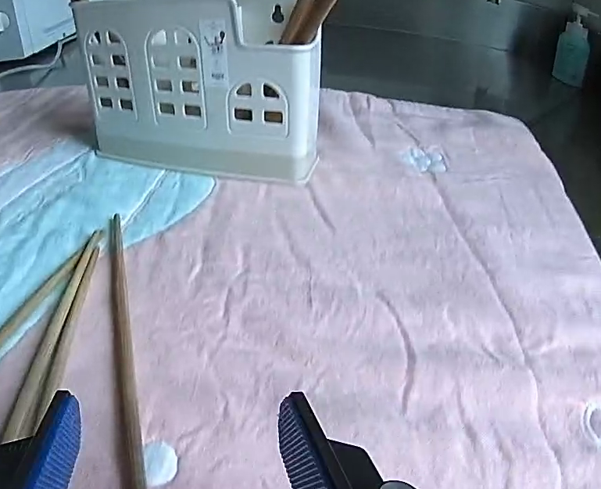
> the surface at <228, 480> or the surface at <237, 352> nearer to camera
The surface at <228, 480>.
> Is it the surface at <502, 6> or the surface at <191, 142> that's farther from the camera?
The surface at <502, 6> is more distant.
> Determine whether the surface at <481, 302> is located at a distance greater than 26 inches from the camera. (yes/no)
No.
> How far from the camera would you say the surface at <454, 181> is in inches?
I'd say 15.5 inches.
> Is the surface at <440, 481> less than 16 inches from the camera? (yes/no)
Yes.
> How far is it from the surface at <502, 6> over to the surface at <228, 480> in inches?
roughly 42.5 inches
